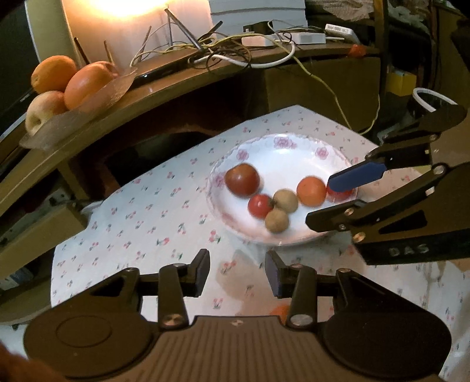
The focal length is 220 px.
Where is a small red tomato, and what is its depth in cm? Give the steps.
Pixel: (260, 206)
Opposite edges: (252, 216), (267, 195)
Apparent size = √((267 − 252)² + (216 − 195)²) = 26 px
Actual size ≈ 2.8 cm
Depth = focal length × actual size / apparent size = 220 × 2.8 / 26 = 23.7 cm
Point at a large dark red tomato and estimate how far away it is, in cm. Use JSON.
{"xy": [242, 179], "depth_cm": 25.0}
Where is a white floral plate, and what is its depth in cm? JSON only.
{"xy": [294, 147], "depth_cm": 30.0}
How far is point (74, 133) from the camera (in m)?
0.25
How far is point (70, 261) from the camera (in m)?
0.26
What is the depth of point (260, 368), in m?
0.04
